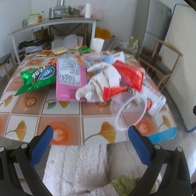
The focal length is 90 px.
[request] How far does the camera sit from the red wrapper seen at (130,75)? [centimeters] Digits only.
[reply] 21.0
[request] Camera distance of the surface at (75,178)? [centimeters] Digits only.
[reply] 12.9
[request] What distance separates the pink packet seen at (70,78) from the camera? [centimeters] Digits only.
[reply] 20.1
[request] The surface at (106,126) and the surface at (75,178): distance? [centimeters] Digits only.
[reply] 13.3
[request] If you measured from the camera, would the surface at (79,42) or the surface at (68,61) be closer?
[reply] surface at (68,61)
[request] If I'm looking through this camera, how far away is the green snack bag seen at (38,77)? [centimeters] Digits only.
[reply] 21.7
[request] does the camera sit more than 10 cm from the surface at (10,94)
Write 1 for yes and 0 for no.
[reply] 1
